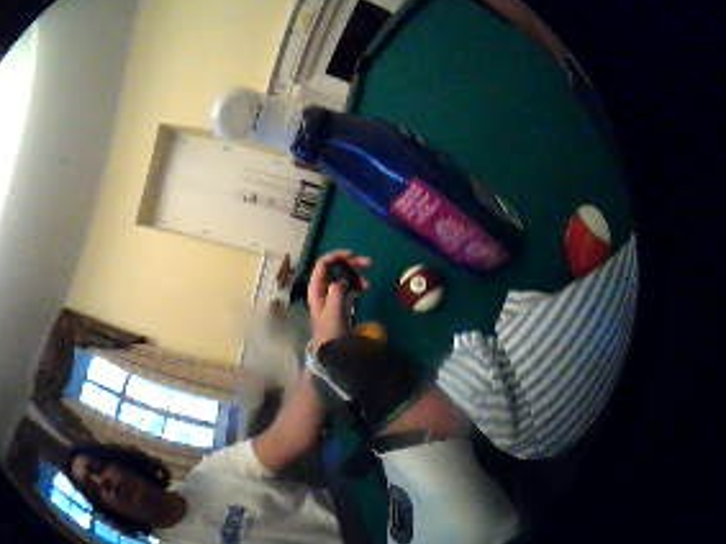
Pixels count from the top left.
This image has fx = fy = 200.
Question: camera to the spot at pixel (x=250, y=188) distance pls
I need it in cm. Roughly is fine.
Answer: Approximately 240 centimeters.

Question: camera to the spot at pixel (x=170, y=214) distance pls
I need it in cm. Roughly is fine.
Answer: Approximately 188 centimeters.

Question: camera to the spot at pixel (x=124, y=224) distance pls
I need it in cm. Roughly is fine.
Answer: Approximately 134 centimeters.

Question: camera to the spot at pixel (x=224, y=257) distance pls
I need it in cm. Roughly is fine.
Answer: Approximately 219 centimeters.

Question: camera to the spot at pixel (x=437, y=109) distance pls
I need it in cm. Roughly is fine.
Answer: Approximately 32 centimeters.

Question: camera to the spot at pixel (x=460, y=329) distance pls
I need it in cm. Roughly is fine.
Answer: Approximately 23 centimeters.

